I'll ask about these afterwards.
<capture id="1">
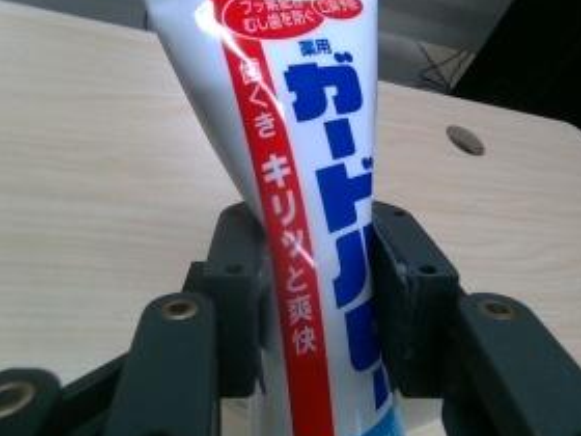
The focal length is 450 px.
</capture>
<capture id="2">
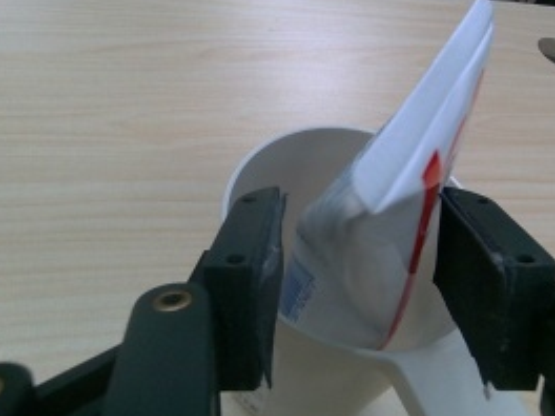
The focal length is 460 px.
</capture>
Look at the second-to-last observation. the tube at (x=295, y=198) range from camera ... 8.5 cm.
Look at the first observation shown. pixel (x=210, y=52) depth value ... 8.1 cm.
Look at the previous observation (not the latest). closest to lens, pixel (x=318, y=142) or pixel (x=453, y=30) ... Pixel (x=318, y=142).
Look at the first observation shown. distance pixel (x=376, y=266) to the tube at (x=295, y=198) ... 2.2 cm.
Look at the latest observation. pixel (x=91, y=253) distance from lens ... 21.5 cm.
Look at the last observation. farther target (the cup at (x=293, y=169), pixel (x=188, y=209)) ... Pixel (x=188, y=209).
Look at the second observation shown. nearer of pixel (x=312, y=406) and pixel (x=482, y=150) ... Pixel (x=312, y=406).
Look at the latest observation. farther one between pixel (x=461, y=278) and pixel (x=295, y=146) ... Pixel (x=295, y=146).
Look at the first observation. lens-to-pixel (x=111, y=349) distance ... 23.3 cm.
